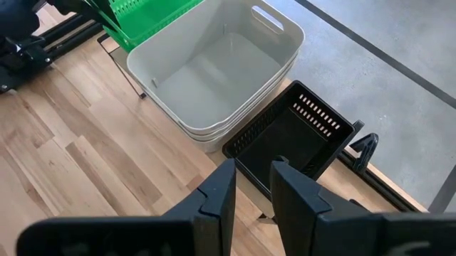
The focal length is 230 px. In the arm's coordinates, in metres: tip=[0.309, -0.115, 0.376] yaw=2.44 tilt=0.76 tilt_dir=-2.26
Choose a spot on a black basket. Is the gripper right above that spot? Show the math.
Black basket: pixel (298, 131)
Going straight down, the gripper lands at: (238, 213)
Error right in the image ≈ 0.092 m
Error up in the image ≈ 0.114 m
Image right, in the arm's axes = (cos(yaw), sin(yaw)) = (cos(2.44), sin(2.44)) = (-0.764, 0.645)
Image up, in the arm's axes = (-sin(yaw), cos(yaw)) = (-0.645, -0.764)
Move = error right * image right + error up * image up = 0.092 * (-0.764, 0.645) + 0.114 * (-0.645, -0.764) = (-0.144, -0.028) m
Goal = tip + move = (0.309, -0.115) + (-0.144, -0.028) = (0.165, -0.143) m
Length of the move = sqrt((-0.144)^2 + (-0.028)^2) = 0.147 m
Lined up (within 0.02 m)? 0.147 >= 0.02, so no
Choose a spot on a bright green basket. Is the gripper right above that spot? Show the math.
Bright green basket: pixel (144, 16)
Going straight down, the gripper lands at: (238, 213)
Error right in the image ≈ -0.168 m
Error up in the image ≈ 0.318 m
Image right, in the arm's axes = (cos(yaw), sin(yaw)) = (cos(2.44), sin(2.44)) = (-0.764, 0.645)
Image up, in the arm's axes = (-sin(yaw), cos(yaw)) = (-0.645, -0.764)
Move = error right * image right + error up * image up = -0.168 * (-0.764, 0.645) + 0.318 * (-0.645, -0.764) = (-0.077, -0.351) m
Goal = tip + move = (0.309, -0.115) + (-0.077, -0.351) = (0.232, -0.466) m
Length of the move = sqrt((-0.077)^2 + (-0.351)^2) = 0.359 m
Lined up (within 0.02 m)? 0.359 >= 0.02, so no
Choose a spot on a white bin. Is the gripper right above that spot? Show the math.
White bin: pixel (209, 62)
Going straight down, the gripper lands at: (238, 213)
Error right in the image ≈ -0.047 m
Error up in the image ≈ 0.215 m
Image right, in the arm's axes = (cos(yaw), sin(yaw)) = (cos(2.44), sin(2.44)) = (-0.764, 0.645)
Image up, in the arm's axes = (-sin(yaw), cos(yaw)) = (-0.645, -0.764)
Move = error right * image right + error up * image up = -0.047 * (-0.764, 0.645) + 0.215 * (-0.645, -0.764) = (-0.103, -0.195) m
Goal = tip + move = (0.309, -0.115) + (-0.103, -0.195) = (0.206, -0.310) m
Length of the move = sqrt((-0.103)^2 + (-0.195)^2) = 0.221 m
Lined up (within 0.02 m)? 0.221 >= 0.02, so no
